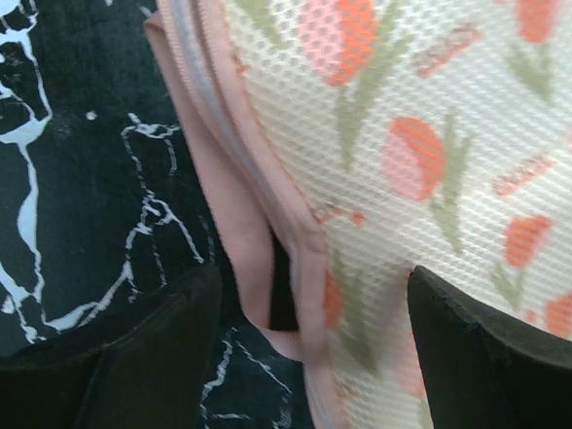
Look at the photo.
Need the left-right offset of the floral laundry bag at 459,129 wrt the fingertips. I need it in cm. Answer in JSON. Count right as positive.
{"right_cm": 4.7}
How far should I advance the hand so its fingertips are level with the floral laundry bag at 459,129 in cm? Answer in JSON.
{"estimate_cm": 2.6}
